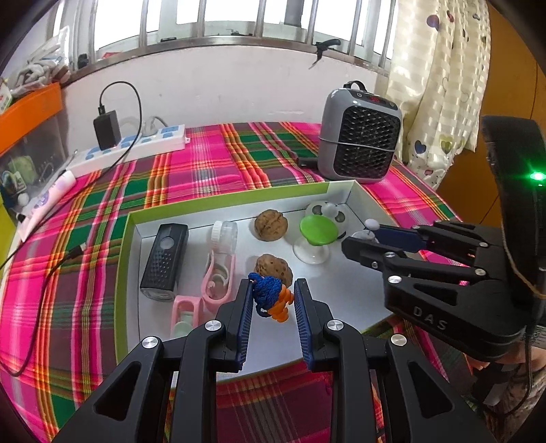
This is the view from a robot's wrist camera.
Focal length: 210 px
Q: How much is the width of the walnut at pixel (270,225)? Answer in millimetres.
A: ~30 millimetres
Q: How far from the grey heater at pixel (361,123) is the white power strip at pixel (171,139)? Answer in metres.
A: ~0.292 metres
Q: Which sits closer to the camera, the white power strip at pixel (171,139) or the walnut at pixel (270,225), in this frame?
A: the walnut
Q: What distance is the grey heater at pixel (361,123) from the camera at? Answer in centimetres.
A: ~21.6 centimetres
